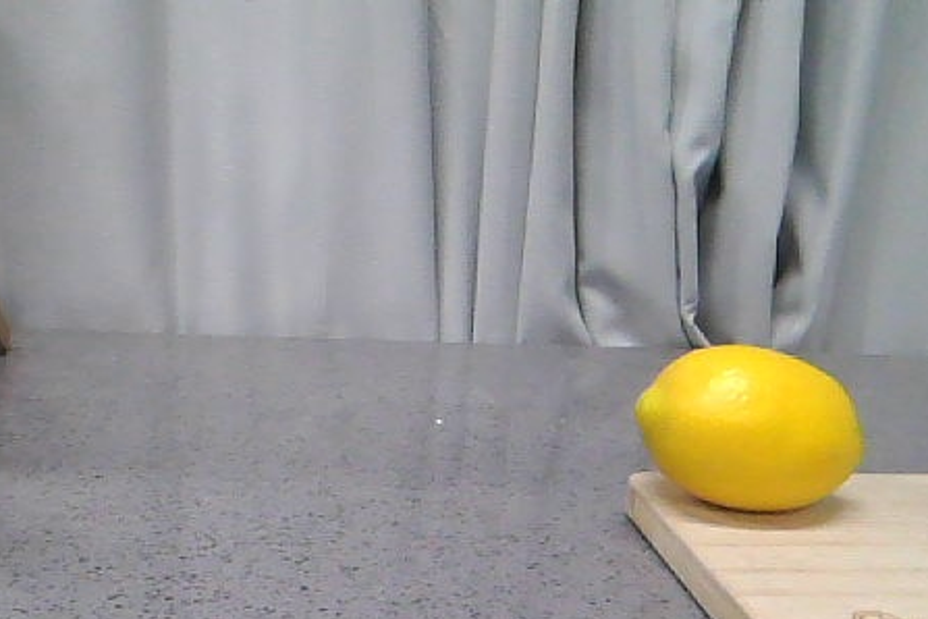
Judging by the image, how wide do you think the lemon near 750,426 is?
0.082 meters
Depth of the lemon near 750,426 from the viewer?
0.380 meters
